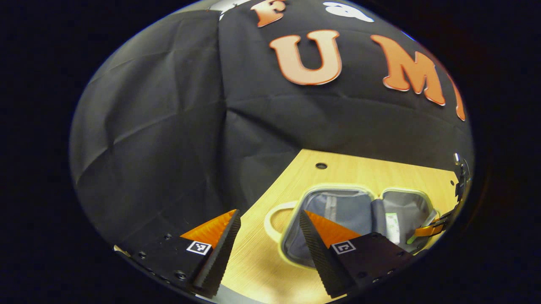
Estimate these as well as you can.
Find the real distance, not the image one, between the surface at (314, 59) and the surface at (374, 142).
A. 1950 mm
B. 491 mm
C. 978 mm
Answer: B. 491 mm
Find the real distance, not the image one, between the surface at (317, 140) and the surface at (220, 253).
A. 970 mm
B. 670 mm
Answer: B. 670 mm
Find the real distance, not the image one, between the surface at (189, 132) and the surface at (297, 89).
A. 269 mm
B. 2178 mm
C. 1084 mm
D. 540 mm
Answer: D. 540 mm
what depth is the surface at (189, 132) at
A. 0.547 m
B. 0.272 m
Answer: A. 0.547 m
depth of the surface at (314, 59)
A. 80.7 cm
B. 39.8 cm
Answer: B. 39.8 cm
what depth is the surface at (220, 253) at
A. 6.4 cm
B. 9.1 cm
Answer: A. 6.4 cm
